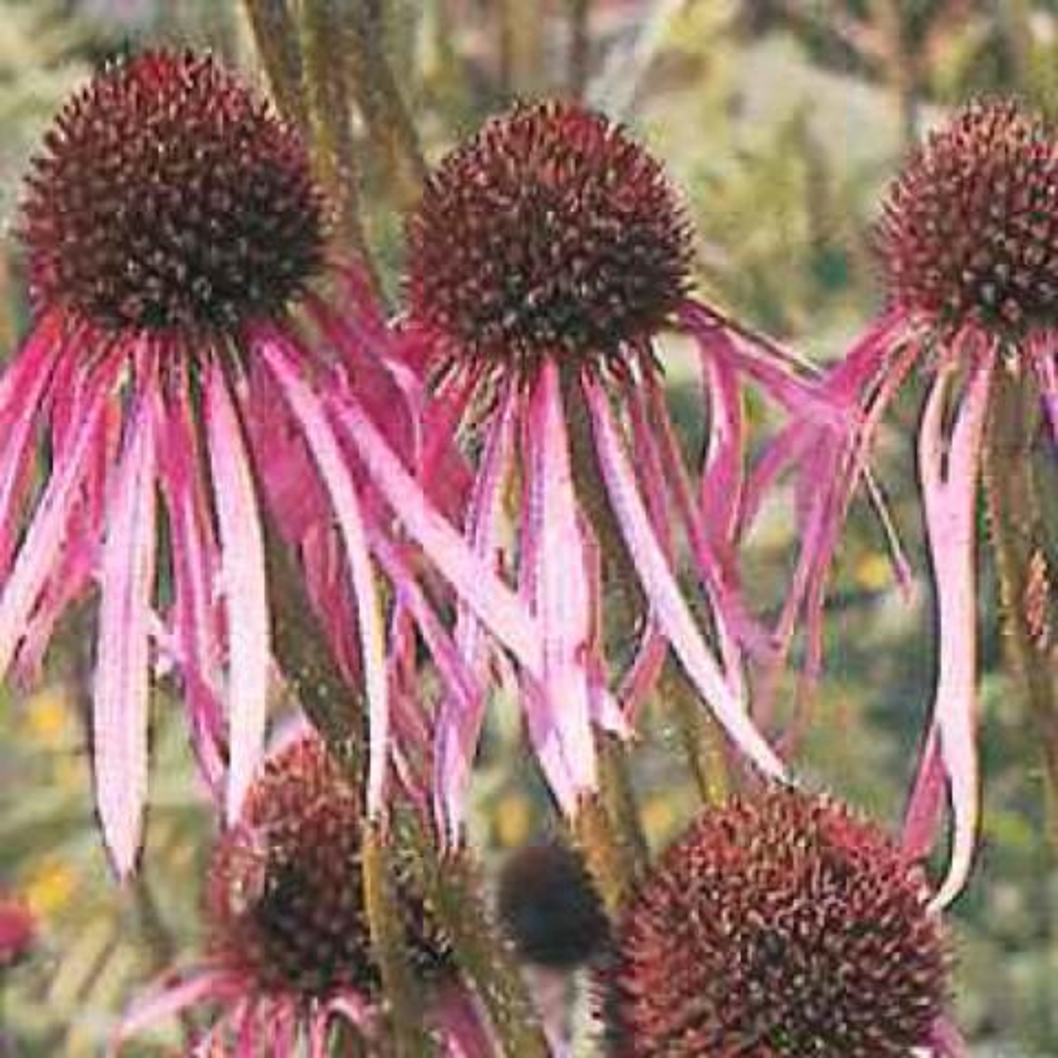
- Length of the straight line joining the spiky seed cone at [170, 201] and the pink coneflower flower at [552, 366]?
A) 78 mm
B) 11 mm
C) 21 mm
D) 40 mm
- D
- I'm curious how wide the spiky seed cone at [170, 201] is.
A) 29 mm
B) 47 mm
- A
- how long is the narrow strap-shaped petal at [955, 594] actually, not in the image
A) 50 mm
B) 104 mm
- A
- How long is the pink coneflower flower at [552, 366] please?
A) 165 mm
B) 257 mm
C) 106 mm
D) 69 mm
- D
